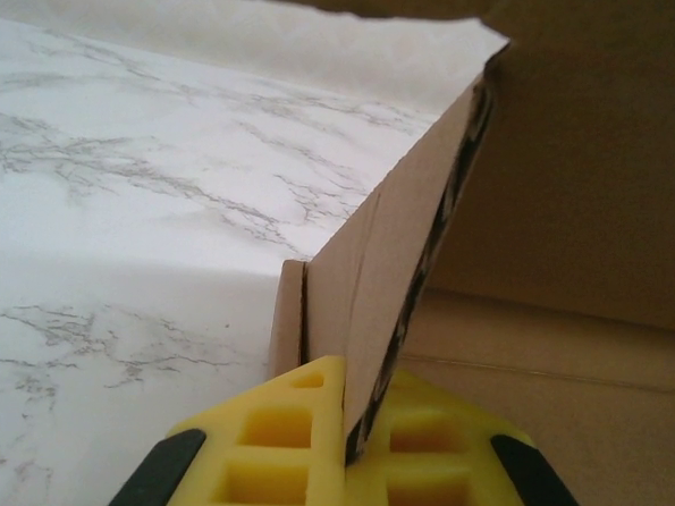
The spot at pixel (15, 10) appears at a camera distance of forty-three centimetres.
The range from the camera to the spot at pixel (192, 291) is twenty-three centimetres.
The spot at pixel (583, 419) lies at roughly twenty-two centimetres from the camera.
